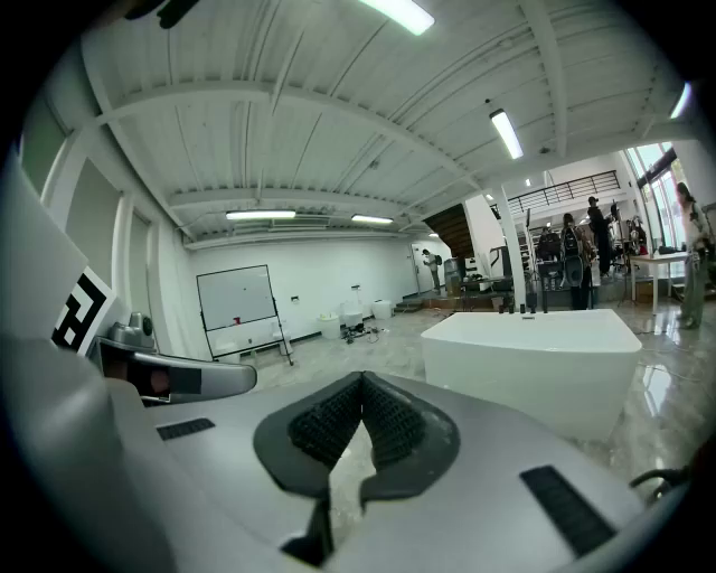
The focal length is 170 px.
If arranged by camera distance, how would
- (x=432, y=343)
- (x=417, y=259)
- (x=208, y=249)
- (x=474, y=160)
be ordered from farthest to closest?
(x=417, y=259)
(x=208, y=249)
(x=474, y=160)
(x=432, y=343)

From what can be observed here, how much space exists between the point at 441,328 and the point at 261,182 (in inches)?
116.54

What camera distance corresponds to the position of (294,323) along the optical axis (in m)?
3.83

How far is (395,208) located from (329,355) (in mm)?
3684

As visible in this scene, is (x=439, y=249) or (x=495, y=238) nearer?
(x=495, y=238)

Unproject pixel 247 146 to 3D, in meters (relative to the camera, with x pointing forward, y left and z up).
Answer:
(1.455, 1.382, 1.719)

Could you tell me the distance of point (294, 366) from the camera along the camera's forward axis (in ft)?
8.34

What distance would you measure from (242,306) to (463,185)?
5.34m

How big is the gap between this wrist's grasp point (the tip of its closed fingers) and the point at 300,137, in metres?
2.52

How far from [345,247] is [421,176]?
106.84 inches

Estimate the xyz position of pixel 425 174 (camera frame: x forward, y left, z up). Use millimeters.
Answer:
(2889, -1260, 2273)

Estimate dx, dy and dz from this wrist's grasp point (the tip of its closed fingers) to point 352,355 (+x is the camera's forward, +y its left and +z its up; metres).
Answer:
(2.576, 0.146, -1.054)

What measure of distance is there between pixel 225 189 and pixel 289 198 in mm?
1056

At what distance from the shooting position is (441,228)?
5036 millimetres

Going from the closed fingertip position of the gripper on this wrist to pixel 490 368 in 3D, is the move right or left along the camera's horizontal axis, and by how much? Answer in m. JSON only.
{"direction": "right", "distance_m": 0.847}

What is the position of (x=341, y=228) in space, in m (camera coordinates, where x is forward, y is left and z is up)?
(4.572, 0.572, 1.659)

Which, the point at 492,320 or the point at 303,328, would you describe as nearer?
the point at 492,320

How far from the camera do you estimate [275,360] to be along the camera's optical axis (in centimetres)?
288.5

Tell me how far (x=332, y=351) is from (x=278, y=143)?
3.29 m

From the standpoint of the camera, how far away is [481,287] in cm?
371.6

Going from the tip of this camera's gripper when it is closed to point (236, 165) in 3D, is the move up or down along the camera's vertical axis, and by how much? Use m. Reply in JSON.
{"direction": "up", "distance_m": 1.713}

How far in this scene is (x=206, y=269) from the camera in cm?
288.8

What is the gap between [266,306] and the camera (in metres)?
2.74

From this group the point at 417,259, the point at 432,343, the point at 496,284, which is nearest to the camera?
the point at 432,343

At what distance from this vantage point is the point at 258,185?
6.573 feet

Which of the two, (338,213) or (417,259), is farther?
(417,259)

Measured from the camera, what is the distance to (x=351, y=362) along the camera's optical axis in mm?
2423
